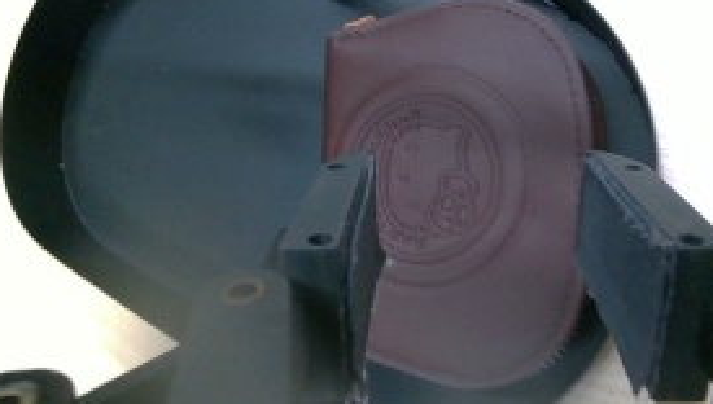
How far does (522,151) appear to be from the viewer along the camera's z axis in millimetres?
145

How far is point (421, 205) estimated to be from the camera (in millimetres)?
160

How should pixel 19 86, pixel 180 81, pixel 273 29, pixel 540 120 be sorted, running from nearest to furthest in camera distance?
1. pixel 540 120
2. pixel 273 29
3. pixel 180 81
4. pixel 19 86

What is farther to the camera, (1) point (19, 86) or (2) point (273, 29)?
(1) point (19, 86)

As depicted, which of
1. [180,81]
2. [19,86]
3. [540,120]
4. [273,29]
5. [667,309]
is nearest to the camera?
[667,309]

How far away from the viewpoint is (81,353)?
0.918 feet

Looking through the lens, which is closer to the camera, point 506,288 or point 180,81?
point 506,288

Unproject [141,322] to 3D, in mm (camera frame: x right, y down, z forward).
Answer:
(-92, 52, 260)

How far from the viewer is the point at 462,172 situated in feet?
0.504

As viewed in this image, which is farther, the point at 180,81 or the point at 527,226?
the point at 180,81

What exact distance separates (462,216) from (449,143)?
0.068 feet

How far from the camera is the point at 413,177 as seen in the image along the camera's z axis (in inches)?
6.37

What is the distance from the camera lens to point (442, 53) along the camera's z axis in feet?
0.513

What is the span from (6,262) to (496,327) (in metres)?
0.279

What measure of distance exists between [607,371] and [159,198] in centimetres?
19.8

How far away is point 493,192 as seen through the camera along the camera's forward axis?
5.87 inches

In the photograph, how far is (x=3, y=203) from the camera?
0.332 m

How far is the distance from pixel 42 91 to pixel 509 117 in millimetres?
250

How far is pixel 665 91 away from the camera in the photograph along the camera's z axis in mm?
152

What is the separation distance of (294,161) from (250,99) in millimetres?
37

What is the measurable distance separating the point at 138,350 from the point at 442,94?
0.596 feet

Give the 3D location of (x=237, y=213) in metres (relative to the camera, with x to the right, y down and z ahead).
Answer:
(-0.047, 0.004, 0.236)

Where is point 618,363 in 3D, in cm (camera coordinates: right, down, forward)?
(7.4, 4.6, 15.3)
